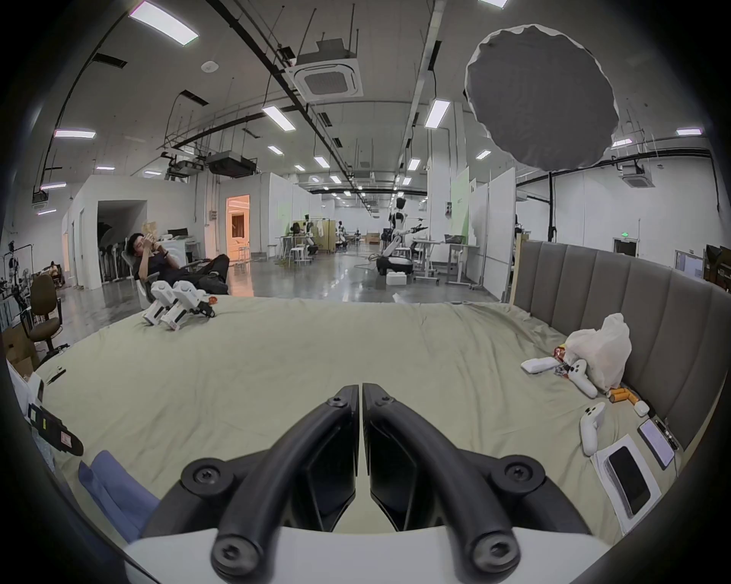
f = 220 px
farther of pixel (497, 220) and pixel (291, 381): pixel (497, 220)
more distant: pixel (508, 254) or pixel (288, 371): pixel (508, 254)
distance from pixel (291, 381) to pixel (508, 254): 2.75 meters
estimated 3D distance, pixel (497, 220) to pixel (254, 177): 7.20 meters
